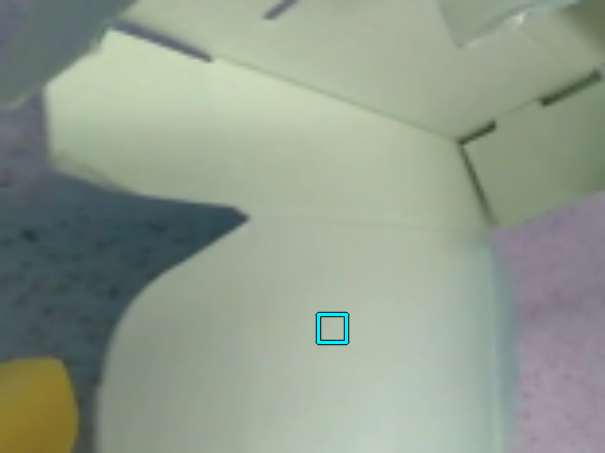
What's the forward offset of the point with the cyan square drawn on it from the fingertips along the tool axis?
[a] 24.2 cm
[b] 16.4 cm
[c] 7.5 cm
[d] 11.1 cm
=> c
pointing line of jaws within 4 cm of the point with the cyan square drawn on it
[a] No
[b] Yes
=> a
